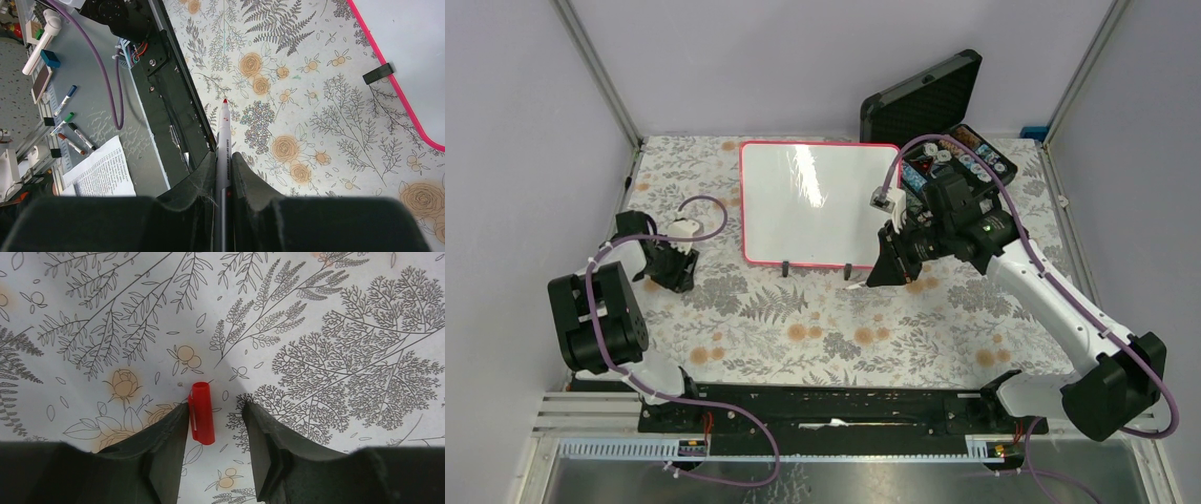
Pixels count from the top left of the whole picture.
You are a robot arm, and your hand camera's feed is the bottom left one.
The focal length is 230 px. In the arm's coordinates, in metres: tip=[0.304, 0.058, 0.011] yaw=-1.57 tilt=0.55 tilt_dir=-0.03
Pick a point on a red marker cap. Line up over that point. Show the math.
Red marker cap: at (202, 419)
Spot straight below the gripper: (219, 407)
Gap right in the image ~ -0.011 m
Gap up in the image ~ -0.005 m
Image right, in the arm's axes = (cos(yaw), sin(yaw)) = (cos(-1.57), sin(-1.57)) = (0.001, -1.000)
Image up, in the arm's axes = (-sin(yaw), cos(yaw)) = (1.000, 0.001)
Move = gap right * image right + gap up * image up = -0.011 * (0.001, -1.000) + (-0.005) * (1.000, 0.001) = (-0.005, 0.011) m
Target = tip + move = (0.304, 0.058) + (-0.005, 0.011) = (0.299, 0.069) m
Distance to move = sqrt((-0.005)**2 + 0.011**2) = 0.012 m
Lined up already (within 0.02 m)? 0.012 < 0.02, so yes
